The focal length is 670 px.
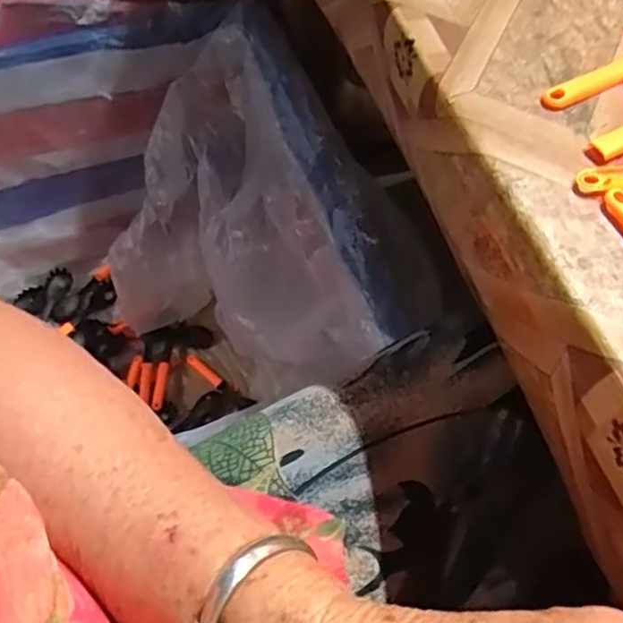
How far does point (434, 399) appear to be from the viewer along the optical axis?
45.8 centimetres

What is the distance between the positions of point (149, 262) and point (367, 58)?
1.776 feet

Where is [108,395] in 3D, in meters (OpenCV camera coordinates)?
(-0.075, 0.031, 0.248)

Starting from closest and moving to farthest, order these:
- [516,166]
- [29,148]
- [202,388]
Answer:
[516,166] < [29,148] < [202,388]

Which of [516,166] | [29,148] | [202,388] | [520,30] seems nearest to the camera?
[516,166]

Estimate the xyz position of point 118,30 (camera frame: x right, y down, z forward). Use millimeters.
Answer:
(-239, -347, 834)

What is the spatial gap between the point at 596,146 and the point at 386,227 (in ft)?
1.035

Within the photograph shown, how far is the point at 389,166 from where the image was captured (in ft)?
4.042

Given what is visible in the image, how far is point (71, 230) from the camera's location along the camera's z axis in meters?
1.076

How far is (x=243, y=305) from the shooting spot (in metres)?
0.830

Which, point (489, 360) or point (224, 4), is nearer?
point (489, 360)

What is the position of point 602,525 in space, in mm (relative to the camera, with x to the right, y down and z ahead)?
(140, 103, 316)

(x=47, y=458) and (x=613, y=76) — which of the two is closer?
(x=47, y=458)

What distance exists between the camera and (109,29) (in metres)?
0.832

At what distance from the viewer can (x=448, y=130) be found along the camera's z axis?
368 millimetres

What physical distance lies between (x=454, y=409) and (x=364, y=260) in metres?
0.245

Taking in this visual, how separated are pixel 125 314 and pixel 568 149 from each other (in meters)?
0.803

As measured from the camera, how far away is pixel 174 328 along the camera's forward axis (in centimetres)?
106.8

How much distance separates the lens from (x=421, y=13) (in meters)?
0.405

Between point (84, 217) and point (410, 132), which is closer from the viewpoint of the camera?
point (410, 132)

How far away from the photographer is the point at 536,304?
322 mm

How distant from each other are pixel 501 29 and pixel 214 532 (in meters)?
0.337

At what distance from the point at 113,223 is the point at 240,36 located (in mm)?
397
